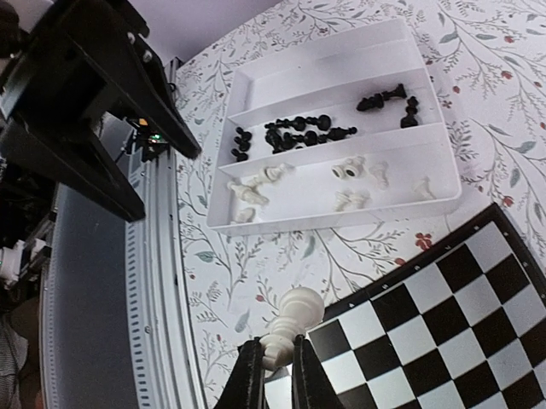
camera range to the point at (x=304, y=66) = 15.8 in
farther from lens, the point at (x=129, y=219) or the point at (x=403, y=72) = the point at (x=403, y=72)
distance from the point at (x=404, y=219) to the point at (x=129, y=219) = 9.1 in
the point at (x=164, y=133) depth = 4.5 in
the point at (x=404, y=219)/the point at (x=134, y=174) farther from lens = the point at (x=134, y=174)
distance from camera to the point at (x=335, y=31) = 15.9 in
